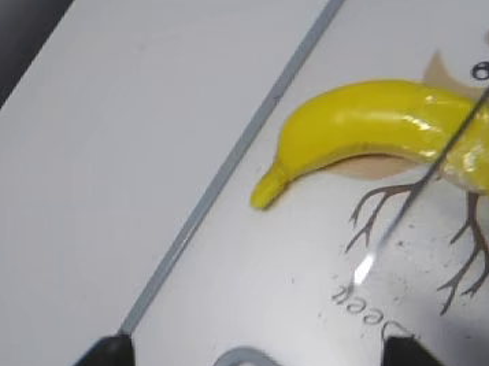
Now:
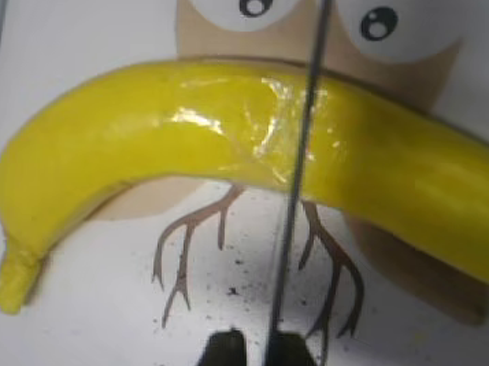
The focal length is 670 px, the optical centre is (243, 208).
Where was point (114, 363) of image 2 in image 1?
[305, 264]
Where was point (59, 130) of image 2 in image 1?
[340, 102]
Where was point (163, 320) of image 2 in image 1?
[347, 247]
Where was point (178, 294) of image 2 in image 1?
[363, 234]
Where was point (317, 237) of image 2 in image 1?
[470, 227]
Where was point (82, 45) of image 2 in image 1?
[362, 66]
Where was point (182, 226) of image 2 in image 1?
[382, 193]
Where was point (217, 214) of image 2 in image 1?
[407, 192]
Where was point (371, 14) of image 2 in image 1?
out of view
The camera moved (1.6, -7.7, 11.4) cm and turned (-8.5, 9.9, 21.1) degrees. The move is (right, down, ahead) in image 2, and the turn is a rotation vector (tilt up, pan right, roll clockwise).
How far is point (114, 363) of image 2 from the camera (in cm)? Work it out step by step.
In image 1: (305, 264)
Lens distortion: small
Without the rotation = (305, 264) rotated by (8.5, -9.9, -21.1) degrees = (189, 162)
Disparity in y = 162 − 363 = -201 px
Pixels from centre = 162 − 208 = -46 px
Depth = (focal length × move down − pixels from centre × move ahead) ÷ disparity = (670 × (-7.7) − (-46) × 11.4) ÷ (-201) = (-5159 − (-524.4)) ÷ (-201) = -4634.6 ÷ (-201) = 23.1 cm
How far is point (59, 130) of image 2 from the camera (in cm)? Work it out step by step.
In image 1: (340, 102)
Lens distortion: small
Without the rotation = (340, 102) rotated by (8.5, -9.9, -21.1) degrees = (163, -8)
Disparity in y = -8 − 130 = -138 px
Pixels from centre = -8 − 208 = -216 px
Depth = (focal length × move down − pixels from centre × move ahead) ÷ disparity = (670 × (-7.7) − (-216) × 11.4) ÷ (-138) = (-5159 − (-2462.4)) ÷ (-138) = -2696.6 ÷ (-138) = 19.5 cm
